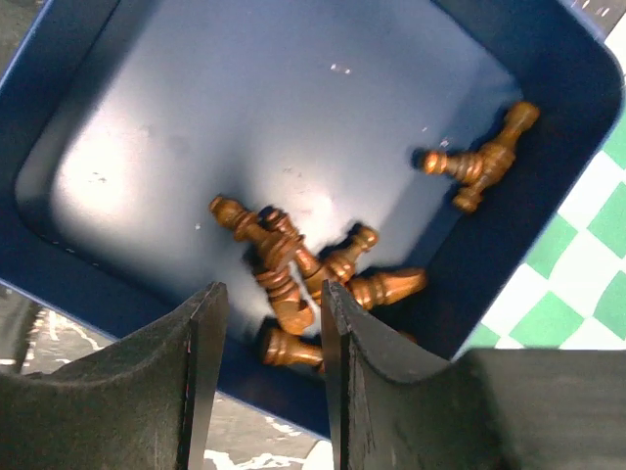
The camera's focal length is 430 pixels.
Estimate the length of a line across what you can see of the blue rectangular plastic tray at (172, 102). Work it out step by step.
Physical span: about 18.6 cm
Edge pixels: (35, 23), (520, 260)
Apparent span = sqrt((520 - 35)^2 + (260 - 23)^2) = 540 px
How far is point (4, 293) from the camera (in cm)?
18.8
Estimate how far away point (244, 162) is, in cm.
19.3
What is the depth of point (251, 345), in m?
0.211
